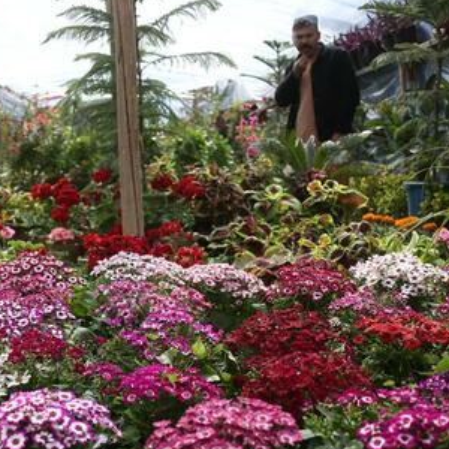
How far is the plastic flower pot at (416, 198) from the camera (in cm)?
655.1
